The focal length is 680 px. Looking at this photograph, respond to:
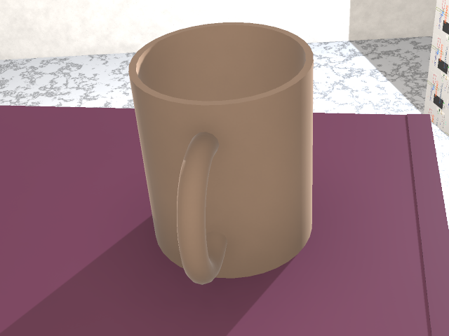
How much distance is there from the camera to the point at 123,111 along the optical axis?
0.412 m

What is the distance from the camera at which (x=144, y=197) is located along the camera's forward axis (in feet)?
1.114

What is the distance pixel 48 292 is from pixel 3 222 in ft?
0.196

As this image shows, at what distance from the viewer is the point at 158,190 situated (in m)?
0.278

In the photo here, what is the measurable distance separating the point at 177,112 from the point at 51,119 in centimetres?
18.7

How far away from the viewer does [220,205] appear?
0.266 meters

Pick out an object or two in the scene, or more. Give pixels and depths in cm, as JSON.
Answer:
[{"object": "mug", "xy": [239, 141], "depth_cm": 24.9}]

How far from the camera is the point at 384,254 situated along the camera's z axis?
0.964ft

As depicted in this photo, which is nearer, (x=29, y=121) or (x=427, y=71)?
(x=29, y=121)

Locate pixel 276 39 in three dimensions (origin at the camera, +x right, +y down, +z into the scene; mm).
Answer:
(22, -55, 290)

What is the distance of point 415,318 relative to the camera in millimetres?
263

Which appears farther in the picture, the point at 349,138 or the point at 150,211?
the point at 349,138

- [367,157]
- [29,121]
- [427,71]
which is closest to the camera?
[367,157]

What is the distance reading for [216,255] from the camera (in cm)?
26.4

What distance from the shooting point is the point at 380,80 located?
126.61 inches

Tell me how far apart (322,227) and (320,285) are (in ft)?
0.121

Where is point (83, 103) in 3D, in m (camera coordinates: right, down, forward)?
(-0.675, -0.310, 3.227)

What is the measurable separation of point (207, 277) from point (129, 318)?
4.7 centimetres
